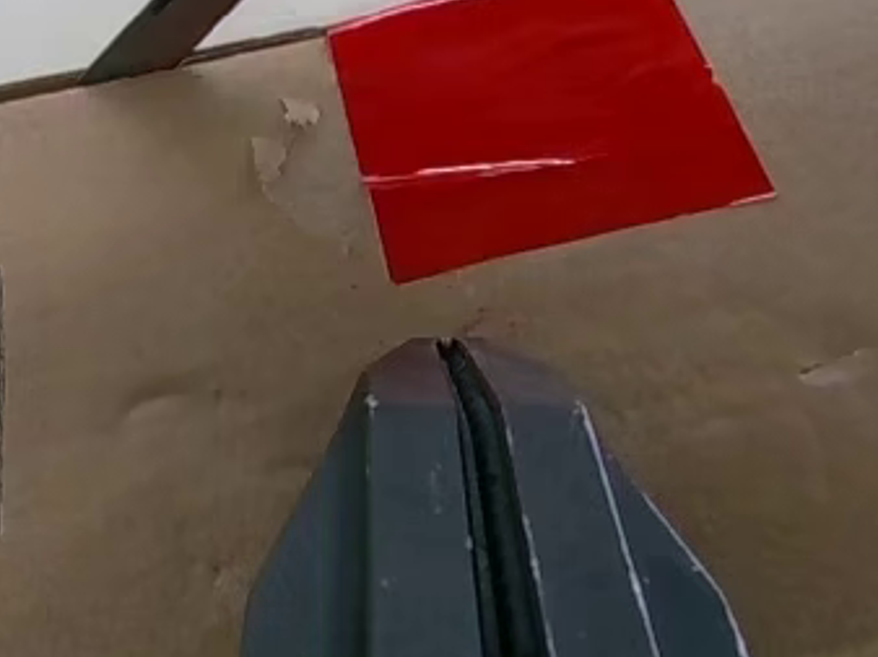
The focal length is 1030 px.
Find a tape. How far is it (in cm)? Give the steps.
Pixel: (549, 149)
Edge pixels: (360, 155), (709, 72)
Size in the image = √((709 − 360)² + (155 − 72)²) = 359 px
Physical size ≈ 4.4 cm
Distance from the camera = focal length × physical size ÷ size in the image = 1030 × 4.4 ÷ 359 = 12.6 cm
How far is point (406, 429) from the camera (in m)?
0.072
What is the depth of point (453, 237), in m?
0.116
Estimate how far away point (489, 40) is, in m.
0.133
